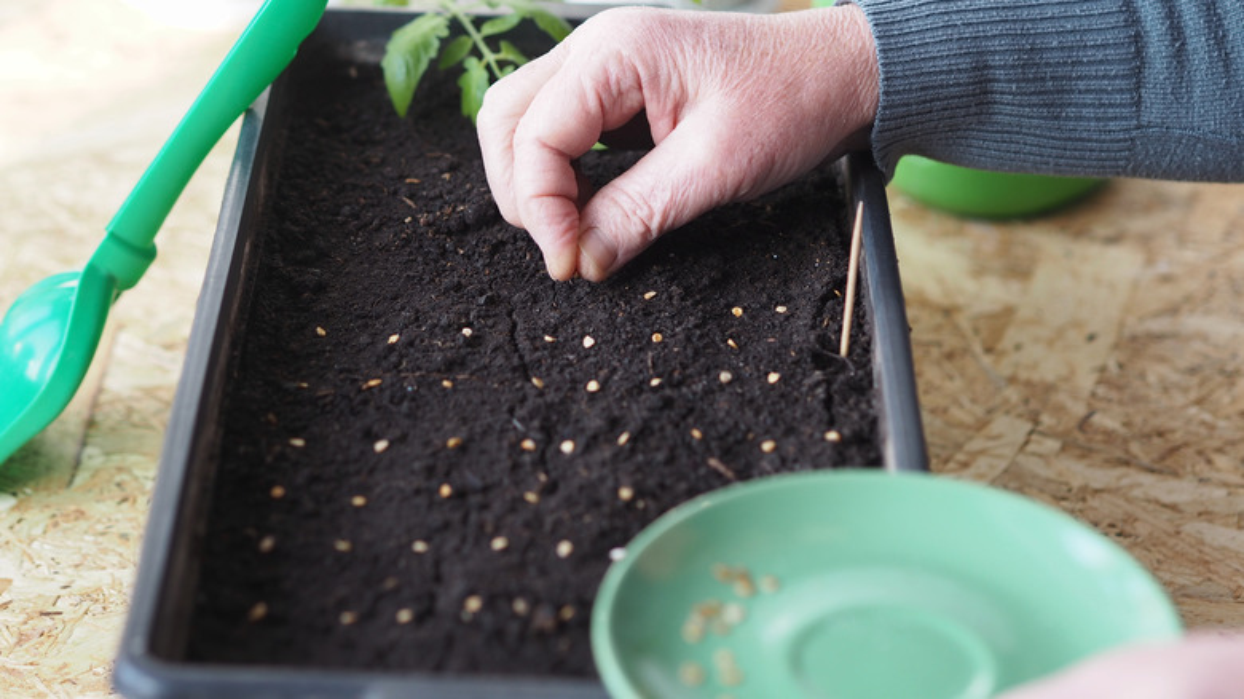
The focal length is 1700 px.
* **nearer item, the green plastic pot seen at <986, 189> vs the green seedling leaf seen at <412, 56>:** the green seedling leaf
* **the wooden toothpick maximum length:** 0.058 meters
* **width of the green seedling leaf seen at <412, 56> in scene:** 0.020 meters
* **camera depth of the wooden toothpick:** 0.631 meters
